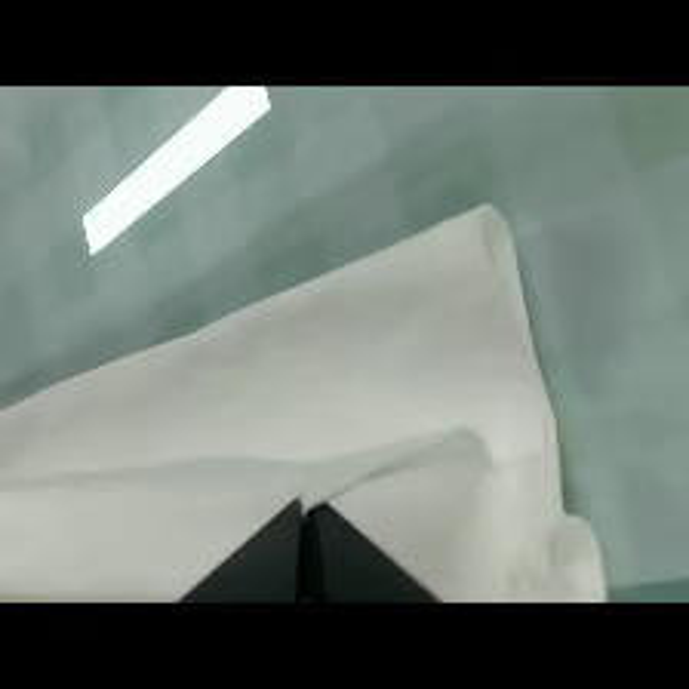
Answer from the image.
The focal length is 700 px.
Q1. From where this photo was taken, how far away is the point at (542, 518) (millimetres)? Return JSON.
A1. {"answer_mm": 236}

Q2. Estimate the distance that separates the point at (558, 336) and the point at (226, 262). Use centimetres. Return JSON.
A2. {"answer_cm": 16.2}

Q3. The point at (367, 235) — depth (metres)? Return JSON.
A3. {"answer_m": 0.279}

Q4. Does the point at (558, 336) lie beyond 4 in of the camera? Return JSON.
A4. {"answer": true}

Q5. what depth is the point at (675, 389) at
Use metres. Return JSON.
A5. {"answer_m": 0.207}

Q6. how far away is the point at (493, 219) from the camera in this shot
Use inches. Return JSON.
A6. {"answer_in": 9.6}

